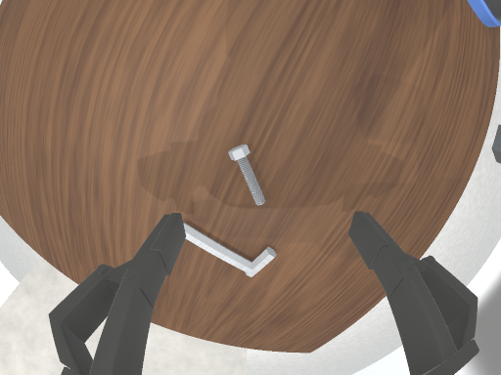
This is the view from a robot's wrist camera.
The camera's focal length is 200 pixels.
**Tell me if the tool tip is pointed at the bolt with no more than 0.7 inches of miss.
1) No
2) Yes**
1

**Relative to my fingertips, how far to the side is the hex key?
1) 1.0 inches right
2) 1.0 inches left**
2

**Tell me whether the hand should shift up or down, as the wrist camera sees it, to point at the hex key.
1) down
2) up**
1

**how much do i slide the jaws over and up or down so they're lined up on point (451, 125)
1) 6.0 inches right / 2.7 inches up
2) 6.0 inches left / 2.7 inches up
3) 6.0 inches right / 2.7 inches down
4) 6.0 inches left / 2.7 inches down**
1

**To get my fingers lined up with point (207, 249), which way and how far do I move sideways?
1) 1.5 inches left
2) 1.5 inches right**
1

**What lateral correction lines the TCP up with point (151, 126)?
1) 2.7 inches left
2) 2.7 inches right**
1

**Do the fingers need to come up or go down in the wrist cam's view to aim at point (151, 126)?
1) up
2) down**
1

